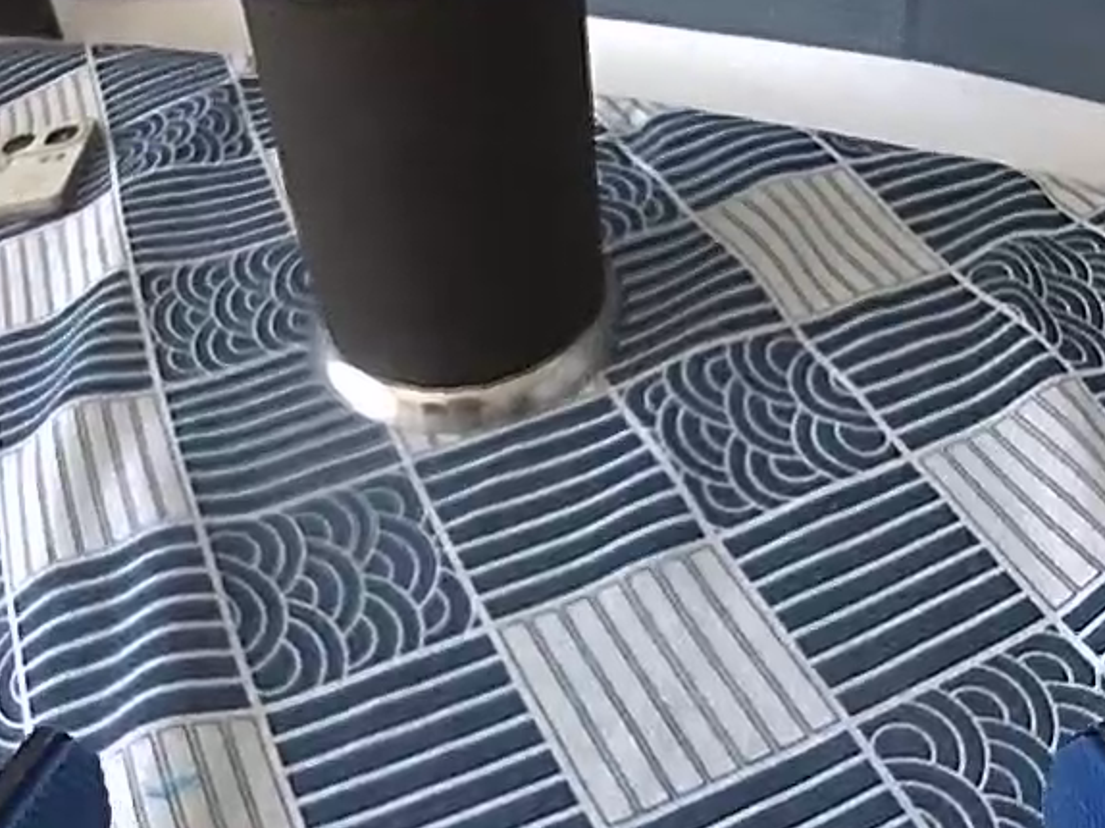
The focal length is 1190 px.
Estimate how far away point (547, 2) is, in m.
0.329
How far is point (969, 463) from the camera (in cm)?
37.7
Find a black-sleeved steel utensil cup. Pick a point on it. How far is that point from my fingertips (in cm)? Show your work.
Where the fingertips would meet: at (568, 734), depth ≈ 12.9 cm
Black-sleeved steel utensil cup: at (430, 104), depth ≈ 33.1 cm
Forward = object depth − fingertip depth = 33.1 − 12.9 = 20.2 cm
Right of the fingertips ≈ -3.8 cm
Down from the fingertips ≈ -12.3 cm
Straight-line distance = √(forward² + right² + down²) = √(20.2² + (-3.8)² + (-12.3)²) = 24.0 cm
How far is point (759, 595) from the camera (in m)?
0.347
